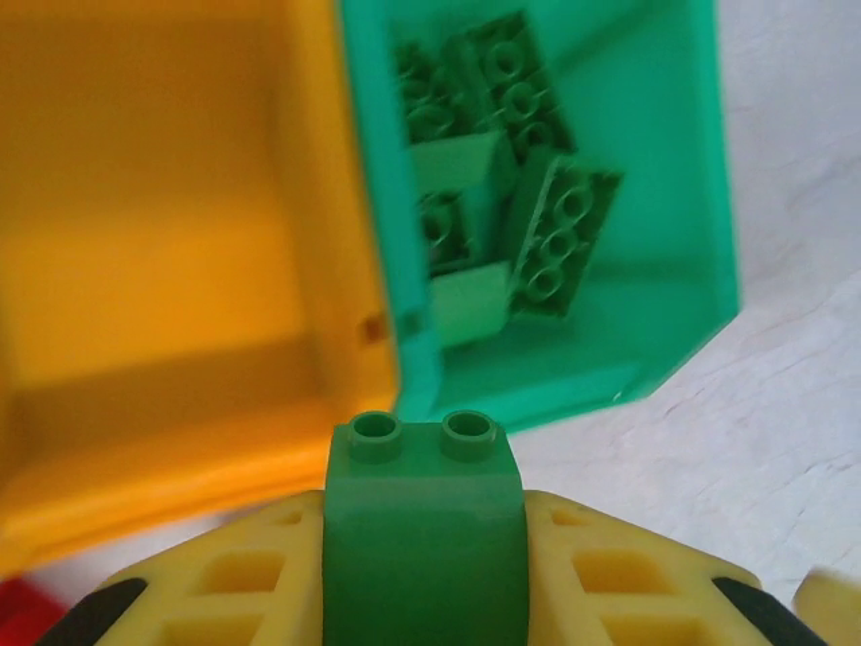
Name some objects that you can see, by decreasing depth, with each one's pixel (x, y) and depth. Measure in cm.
1. orange plastic bin: [191, 295]; 18.9 cm
2. green plastic bin: [637, 84]; 18.7 cm

